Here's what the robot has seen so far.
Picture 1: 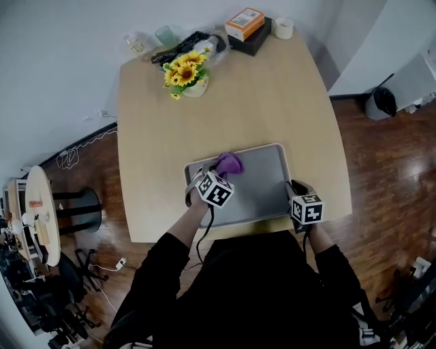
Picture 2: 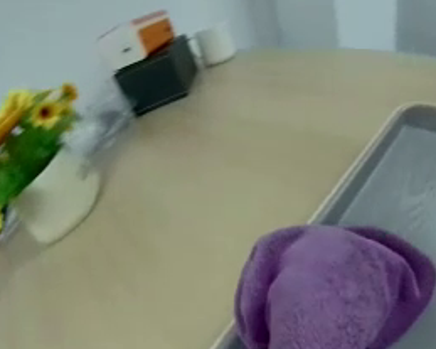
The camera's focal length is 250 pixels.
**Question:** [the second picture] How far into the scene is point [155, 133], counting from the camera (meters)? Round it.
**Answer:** Looks like 0.44 m.

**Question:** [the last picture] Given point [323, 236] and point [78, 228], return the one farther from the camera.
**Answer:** Point [78, 228] is more distant.

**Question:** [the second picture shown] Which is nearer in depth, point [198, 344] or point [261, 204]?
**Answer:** Point [198, 344], I think.

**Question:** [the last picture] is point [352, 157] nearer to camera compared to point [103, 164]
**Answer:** yes

